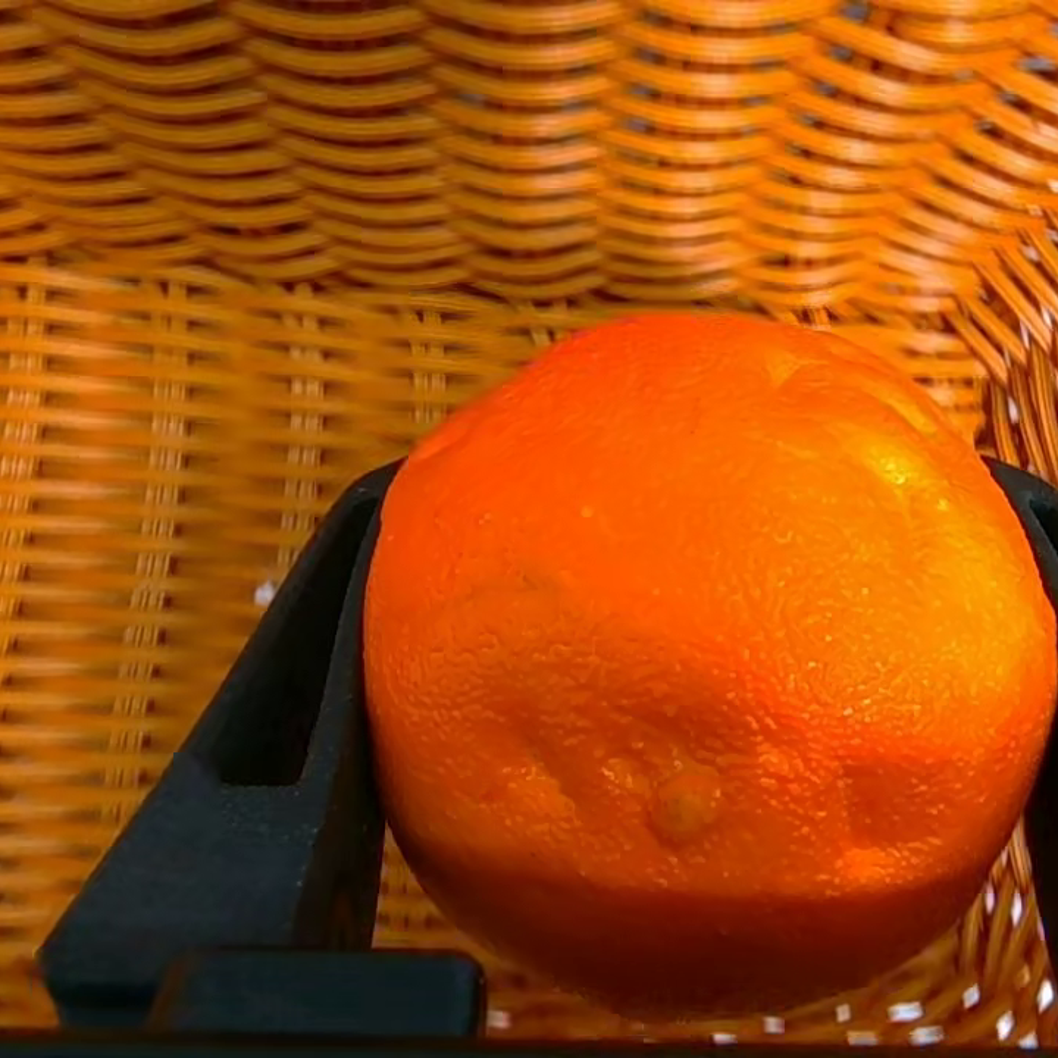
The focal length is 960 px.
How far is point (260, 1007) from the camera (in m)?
0.063
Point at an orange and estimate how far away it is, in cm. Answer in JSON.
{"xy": [710, 663], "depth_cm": 7.8}
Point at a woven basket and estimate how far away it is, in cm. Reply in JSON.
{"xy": [109, 252], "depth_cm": 15.7}
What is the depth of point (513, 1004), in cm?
16.0
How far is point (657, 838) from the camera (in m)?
0.082
